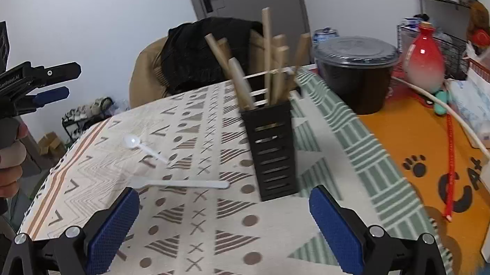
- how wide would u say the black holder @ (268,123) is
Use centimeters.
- 4.0 centimeters
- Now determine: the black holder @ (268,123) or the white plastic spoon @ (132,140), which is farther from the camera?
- The white plastic spoon
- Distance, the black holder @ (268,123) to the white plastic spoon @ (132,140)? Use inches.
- 13.2 inches
